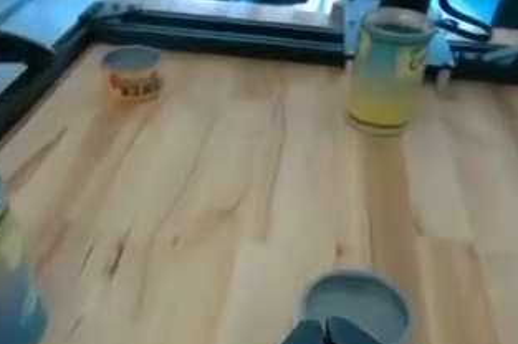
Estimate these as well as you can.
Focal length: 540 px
Does the blue-labelled tomato can at 396,28 have a width larger than 3.2 cm? (yes/no)
yes

Length of the blue-labelled tomato can at 396,28?
11.0 cm

